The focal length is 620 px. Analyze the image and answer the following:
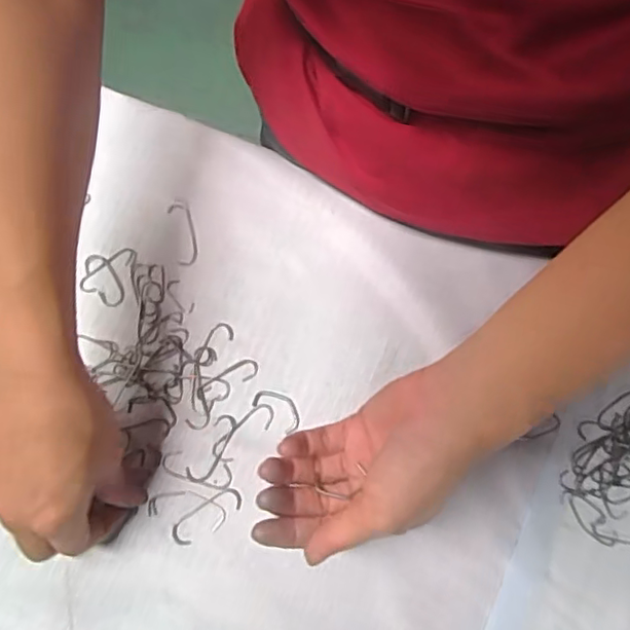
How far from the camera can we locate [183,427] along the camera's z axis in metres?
0.399

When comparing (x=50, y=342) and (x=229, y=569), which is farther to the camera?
(x=229, y=569)

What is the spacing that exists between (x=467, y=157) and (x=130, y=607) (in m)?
0.323

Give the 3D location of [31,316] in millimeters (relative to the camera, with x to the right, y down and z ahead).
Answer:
(-132, 0, 300)

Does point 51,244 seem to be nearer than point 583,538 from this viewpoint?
Yes

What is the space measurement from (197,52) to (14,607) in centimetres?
126.3

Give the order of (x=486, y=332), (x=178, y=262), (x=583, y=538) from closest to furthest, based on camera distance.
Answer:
(x=486, y=332) < (x=583, y=538) < (x=178, y=262)

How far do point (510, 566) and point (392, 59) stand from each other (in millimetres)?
289

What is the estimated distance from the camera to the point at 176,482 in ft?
1.284

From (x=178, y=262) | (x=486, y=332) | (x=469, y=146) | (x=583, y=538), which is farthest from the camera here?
(x=178, y=262)

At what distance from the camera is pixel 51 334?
30.5 centimetres

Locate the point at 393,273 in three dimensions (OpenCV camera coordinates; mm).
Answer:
(53, -28, 408)

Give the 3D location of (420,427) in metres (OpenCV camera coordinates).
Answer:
(0.051, 0.052, 0.290)

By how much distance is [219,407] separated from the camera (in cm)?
39.9

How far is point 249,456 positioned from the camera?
1.278ft

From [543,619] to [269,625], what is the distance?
0.519ft

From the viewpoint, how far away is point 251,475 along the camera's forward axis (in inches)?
15.25

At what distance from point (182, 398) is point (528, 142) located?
259mm

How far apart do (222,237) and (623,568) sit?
1.062 ft

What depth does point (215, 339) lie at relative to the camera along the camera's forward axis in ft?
1.343

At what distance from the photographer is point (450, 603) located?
0.359m

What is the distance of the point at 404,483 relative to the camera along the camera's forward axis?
284mm
